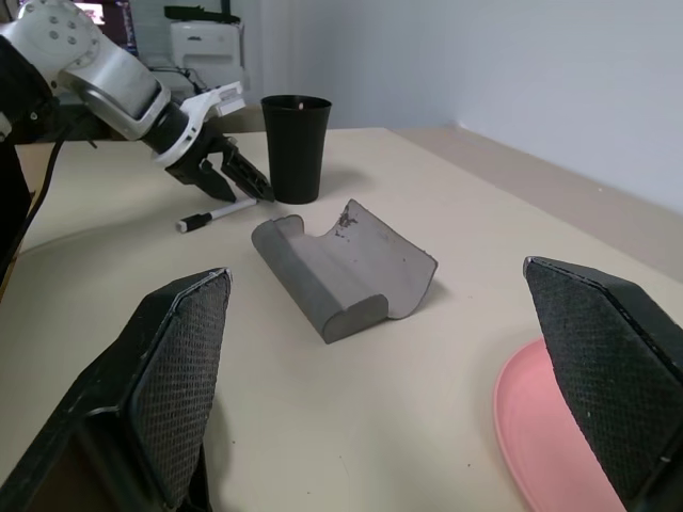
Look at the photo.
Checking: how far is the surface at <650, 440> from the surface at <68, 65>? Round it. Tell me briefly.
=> roughly 17 inches
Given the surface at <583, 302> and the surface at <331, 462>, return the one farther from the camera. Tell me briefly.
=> It's the surface at <331, 462>.
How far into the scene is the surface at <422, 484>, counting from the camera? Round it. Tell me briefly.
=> Roughly 9 inches.
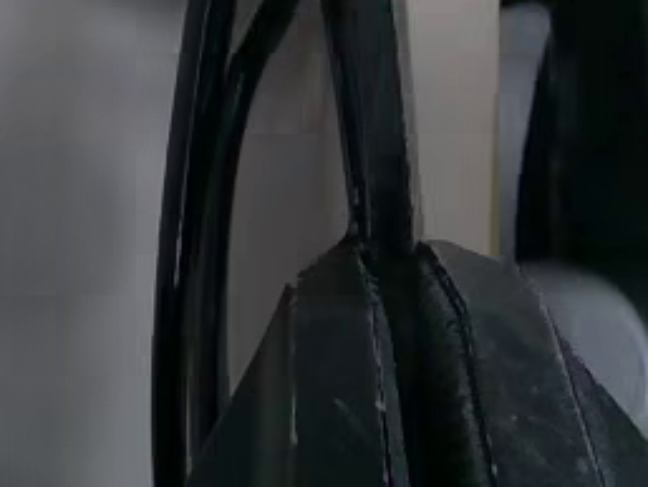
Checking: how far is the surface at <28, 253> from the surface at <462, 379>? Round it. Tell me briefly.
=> roughly 4 inches
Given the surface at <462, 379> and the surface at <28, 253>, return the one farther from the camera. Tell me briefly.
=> It's the surface at <28, 253>.
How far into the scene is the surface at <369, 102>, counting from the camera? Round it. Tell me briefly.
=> Roughly 4 inches.
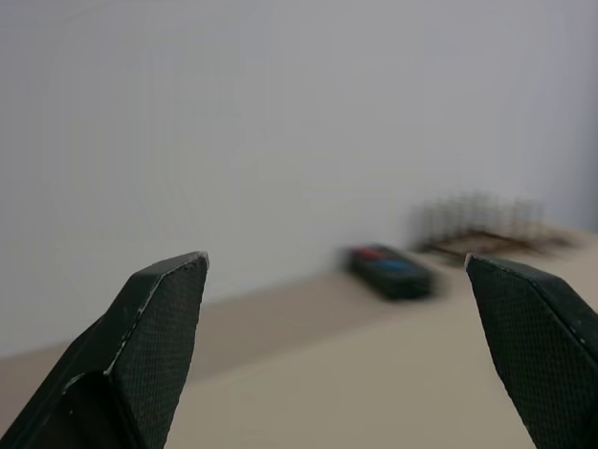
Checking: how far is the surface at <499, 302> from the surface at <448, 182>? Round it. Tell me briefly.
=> roughly 31 inches
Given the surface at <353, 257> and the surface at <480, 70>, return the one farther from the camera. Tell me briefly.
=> It's the surface at <480, 70>.
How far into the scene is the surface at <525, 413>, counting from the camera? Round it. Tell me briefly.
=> Roughly 3 inches.
